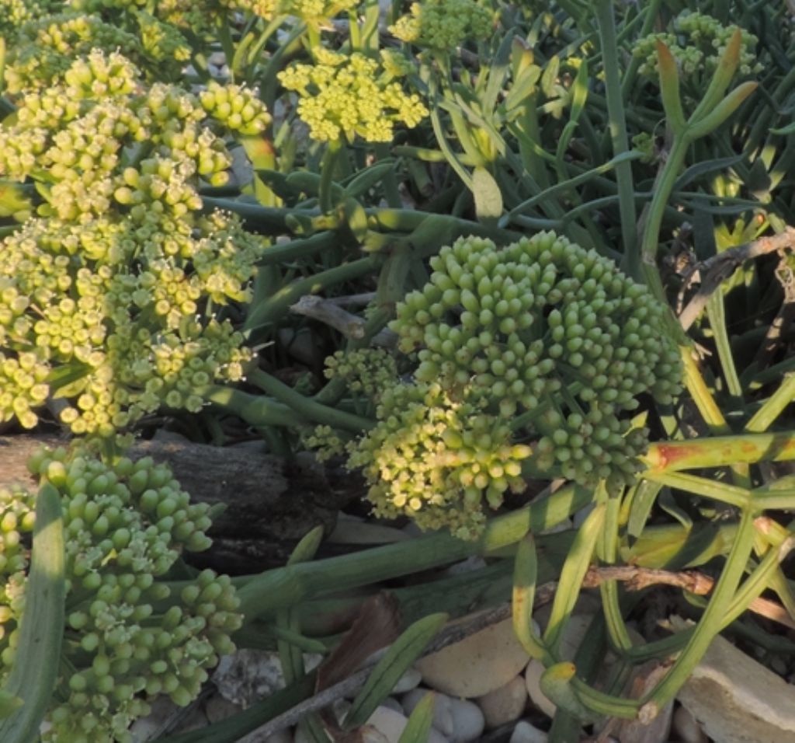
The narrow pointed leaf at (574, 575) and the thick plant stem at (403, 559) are 4 cm apart.
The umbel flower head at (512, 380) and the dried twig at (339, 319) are 7 cm apart.
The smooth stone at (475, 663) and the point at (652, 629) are 4 cm apart.
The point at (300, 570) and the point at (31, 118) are 11 cm apart.
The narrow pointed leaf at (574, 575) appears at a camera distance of 33 cm.
